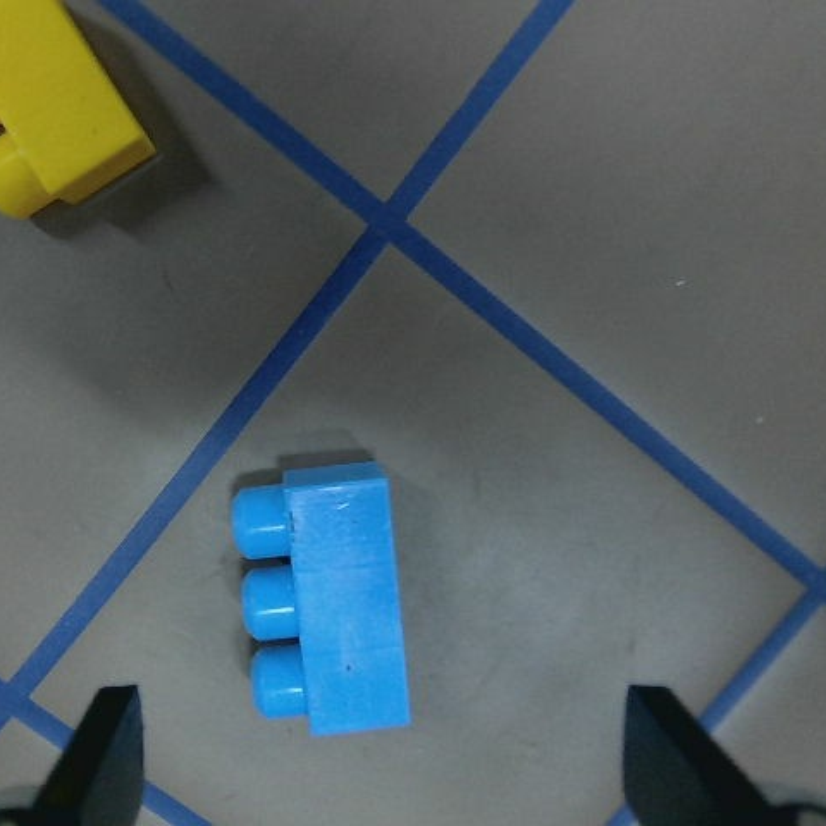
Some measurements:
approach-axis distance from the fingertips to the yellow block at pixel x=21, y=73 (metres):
0.112
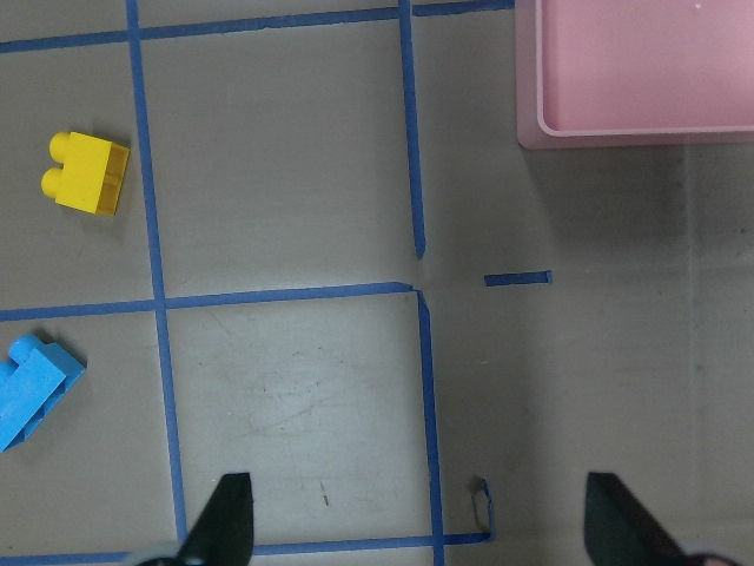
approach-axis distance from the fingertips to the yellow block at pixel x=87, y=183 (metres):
0.313
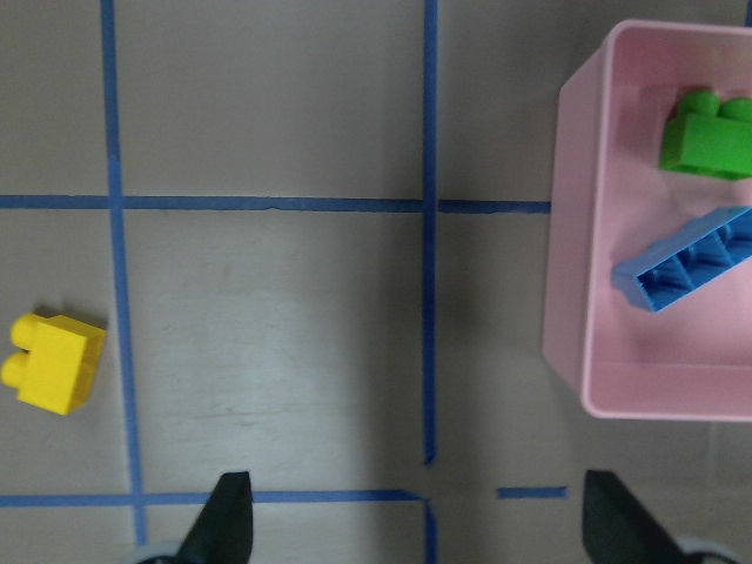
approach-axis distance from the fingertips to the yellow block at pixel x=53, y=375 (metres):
0.231
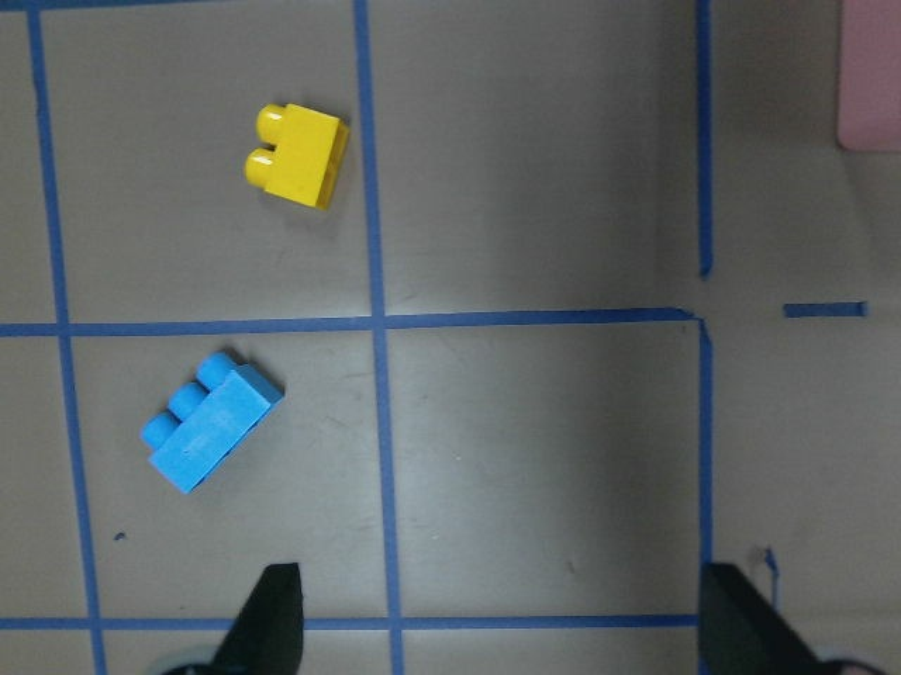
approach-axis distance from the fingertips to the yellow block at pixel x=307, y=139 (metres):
0.299
